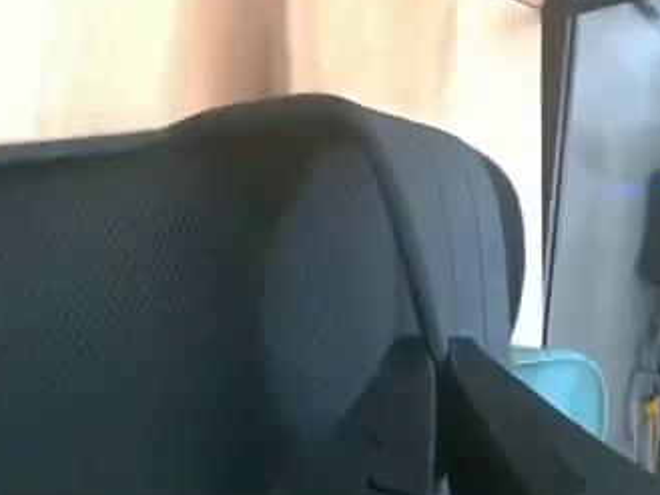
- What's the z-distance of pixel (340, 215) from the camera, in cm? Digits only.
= 13.4
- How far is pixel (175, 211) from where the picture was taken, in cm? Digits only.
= 12.6
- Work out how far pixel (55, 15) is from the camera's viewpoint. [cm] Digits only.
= 24.9
